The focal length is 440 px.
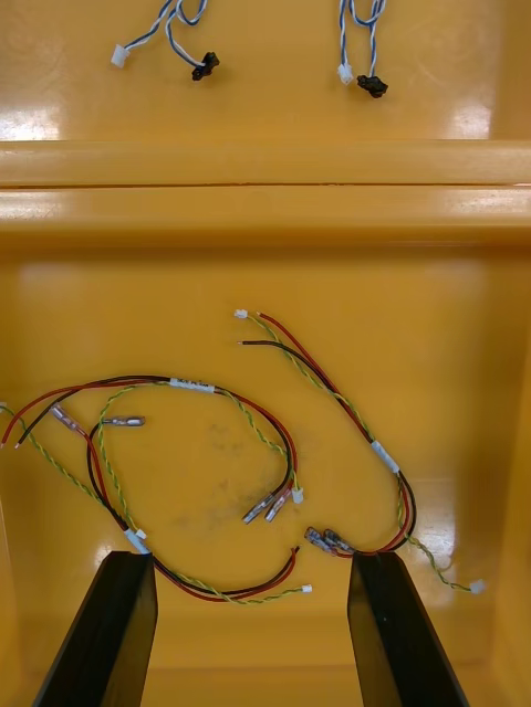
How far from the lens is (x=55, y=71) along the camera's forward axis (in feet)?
0.665

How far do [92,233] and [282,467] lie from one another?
0.159 m

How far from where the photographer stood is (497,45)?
205mm

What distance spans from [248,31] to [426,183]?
11.8 cm

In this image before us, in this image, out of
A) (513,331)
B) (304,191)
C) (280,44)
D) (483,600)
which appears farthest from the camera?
(483,600)

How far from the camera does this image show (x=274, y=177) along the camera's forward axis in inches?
6.14

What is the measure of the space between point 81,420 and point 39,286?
75mm

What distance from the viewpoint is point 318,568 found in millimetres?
264

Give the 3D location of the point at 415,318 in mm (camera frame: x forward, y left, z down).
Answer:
(232, -85, -18)

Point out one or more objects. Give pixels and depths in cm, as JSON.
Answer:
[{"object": "yellow bin", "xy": [444, 331], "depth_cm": 23.4}]

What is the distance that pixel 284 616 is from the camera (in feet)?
0.888

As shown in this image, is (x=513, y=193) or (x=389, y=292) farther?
(x=389, y=292)

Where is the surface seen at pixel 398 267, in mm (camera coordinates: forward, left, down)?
(226, -74, -44)

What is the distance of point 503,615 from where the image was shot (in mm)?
267

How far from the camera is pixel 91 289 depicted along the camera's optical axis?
0.225 m

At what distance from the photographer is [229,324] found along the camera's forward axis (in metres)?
0.230

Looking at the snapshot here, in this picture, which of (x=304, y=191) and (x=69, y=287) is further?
(x=69, y=287)

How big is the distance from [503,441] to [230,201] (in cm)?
20.6
